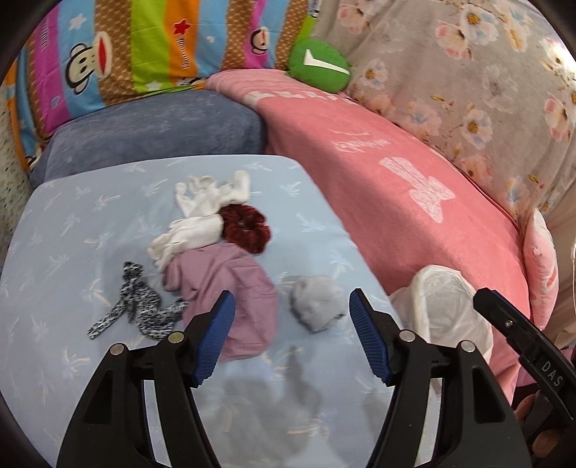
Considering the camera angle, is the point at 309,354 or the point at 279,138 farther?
the point at 279,138

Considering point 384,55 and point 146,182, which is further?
point 384,55

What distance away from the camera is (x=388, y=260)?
0.48 metres

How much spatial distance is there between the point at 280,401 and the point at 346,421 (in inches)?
3.20

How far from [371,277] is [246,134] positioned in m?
0.58

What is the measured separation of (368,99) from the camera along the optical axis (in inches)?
38.05

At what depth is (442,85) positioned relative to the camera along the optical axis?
2.086ft

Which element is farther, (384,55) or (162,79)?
(384,55)

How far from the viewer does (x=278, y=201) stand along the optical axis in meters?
0.38

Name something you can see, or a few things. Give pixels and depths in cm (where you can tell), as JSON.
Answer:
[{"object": "dark red scrunchie", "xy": [247, 229], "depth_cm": 29.5}, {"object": "mauve cloth", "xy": [230, 288]}, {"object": "pink blanket", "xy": [396, 202], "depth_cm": 43.6}, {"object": "black-and-white speckled hair tie", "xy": [139, 306]}, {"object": "pale blue palm-print cushion", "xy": [72, 223]}, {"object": "crumpled grey sock", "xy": [317, 301], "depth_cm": 22.7}]

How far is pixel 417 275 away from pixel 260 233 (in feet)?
0.88

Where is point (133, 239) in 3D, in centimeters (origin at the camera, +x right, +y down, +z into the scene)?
(-22.1, 0.4, 24.9)

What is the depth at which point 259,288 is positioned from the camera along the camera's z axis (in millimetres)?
242

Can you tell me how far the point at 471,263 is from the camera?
1.199 ft

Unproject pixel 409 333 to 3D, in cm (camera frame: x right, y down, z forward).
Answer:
(4.6, 3.9, 7.4)

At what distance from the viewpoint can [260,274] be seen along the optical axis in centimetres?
25.3

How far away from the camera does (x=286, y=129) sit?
589mm

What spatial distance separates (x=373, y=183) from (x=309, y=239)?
230 mm
